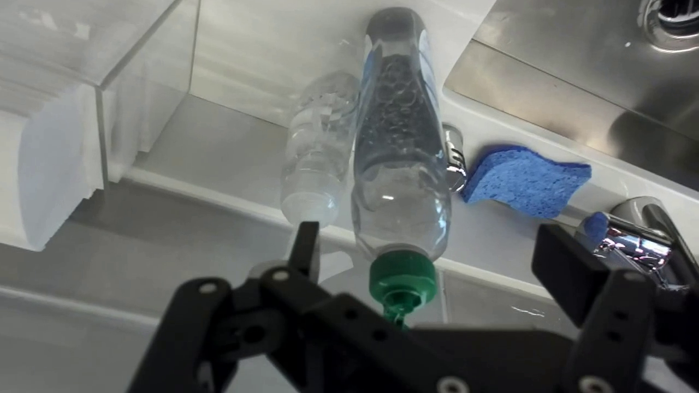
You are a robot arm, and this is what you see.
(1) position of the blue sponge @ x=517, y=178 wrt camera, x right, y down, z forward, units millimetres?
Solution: (165, -20, 398)
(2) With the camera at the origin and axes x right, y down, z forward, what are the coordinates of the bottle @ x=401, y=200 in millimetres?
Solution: (24, 1, 193)
